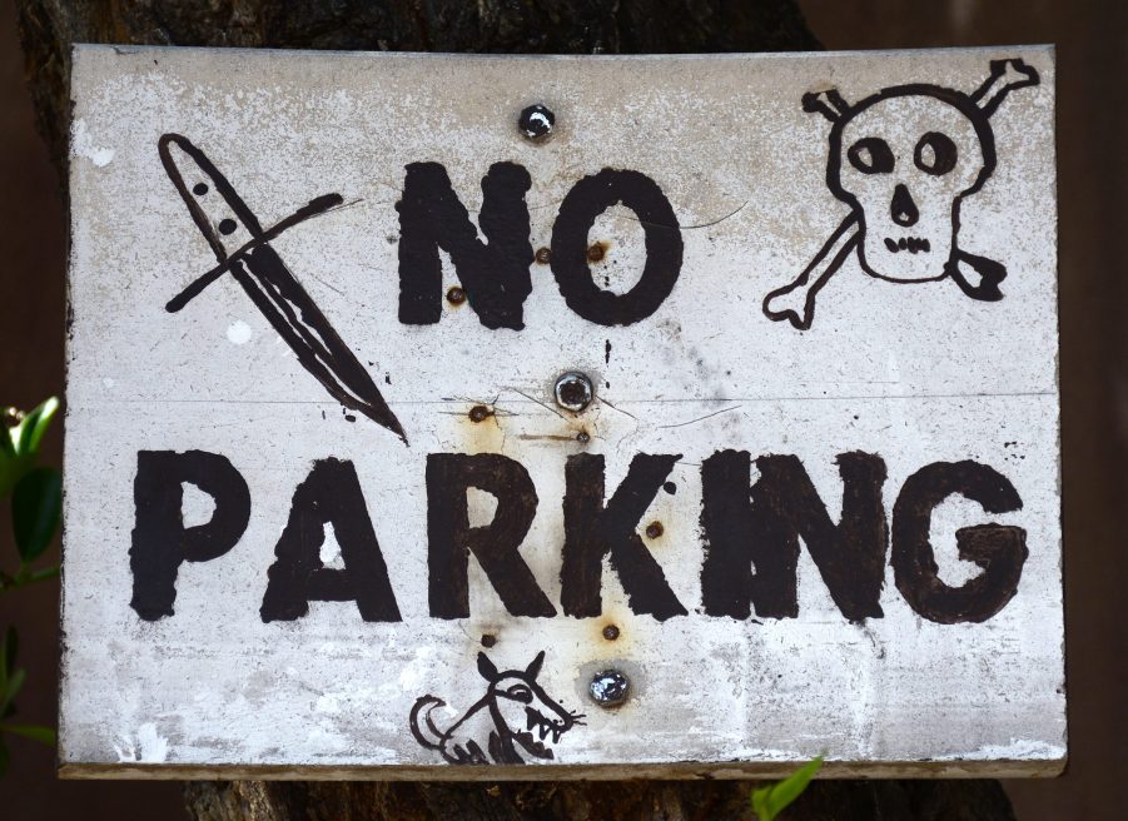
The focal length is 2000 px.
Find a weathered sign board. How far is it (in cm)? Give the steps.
Location: (565, 414)
Endpoints: (69, 422), (1053, 414)
Apparent size = sqrt((1053 - 69)**2 + (422 - 414)**2) = 984 px
Physical size ~ 40.0 cm
Depth = focal length * physical size / apparent size = 2000 * 40.0 / 984 = 81.3 cm
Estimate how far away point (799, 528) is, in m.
0.812
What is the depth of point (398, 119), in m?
0.818
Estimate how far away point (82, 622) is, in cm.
80.8
